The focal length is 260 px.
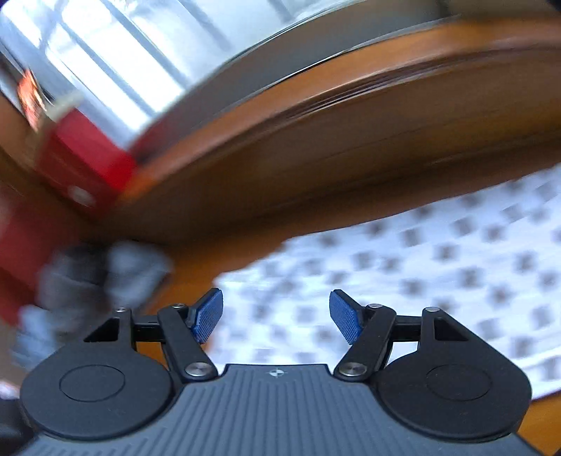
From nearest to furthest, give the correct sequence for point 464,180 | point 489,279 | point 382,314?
point 382,314 → point 489,279 → point 464,180

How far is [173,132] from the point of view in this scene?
401mm

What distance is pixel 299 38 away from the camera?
10.41 inches

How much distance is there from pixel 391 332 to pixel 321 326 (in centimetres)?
10.3

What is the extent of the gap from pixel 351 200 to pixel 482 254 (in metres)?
0.129

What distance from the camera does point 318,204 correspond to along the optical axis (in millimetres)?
250

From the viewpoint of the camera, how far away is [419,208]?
0.178 m

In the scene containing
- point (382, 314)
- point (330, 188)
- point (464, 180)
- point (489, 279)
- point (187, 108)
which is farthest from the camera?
point (187, 108)

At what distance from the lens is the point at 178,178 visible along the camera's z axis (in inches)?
11.44

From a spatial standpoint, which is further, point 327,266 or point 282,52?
point 282,52

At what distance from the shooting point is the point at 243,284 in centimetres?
23.6

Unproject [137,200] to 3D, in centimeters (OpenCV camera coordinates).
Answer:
(-20.2, -3.5, 33.5)

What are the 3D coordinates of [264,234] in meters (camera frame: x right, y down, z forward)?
(-0.012, 0.010, 0.271)

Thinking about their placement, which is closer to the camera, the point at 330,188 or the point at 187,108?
the point at 330,188

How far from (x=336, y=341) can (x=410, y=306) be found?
0.054m

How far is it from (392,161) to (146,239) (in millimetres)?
393

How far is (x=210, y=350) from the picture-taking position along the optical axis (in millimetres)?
209

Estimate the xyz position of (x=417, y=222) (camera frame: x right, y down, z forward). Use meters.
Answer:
(0.108, -0.001, 0.173)

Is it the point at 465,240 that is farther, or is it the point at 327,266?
the point at 327,266

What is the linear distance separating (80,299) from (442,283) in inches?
21.06

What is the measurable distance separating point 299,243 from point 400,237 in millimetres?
90

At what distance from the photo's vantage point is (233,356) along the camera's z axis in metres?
0.192

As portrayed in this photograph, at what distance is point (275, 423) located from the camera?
0.038 meters
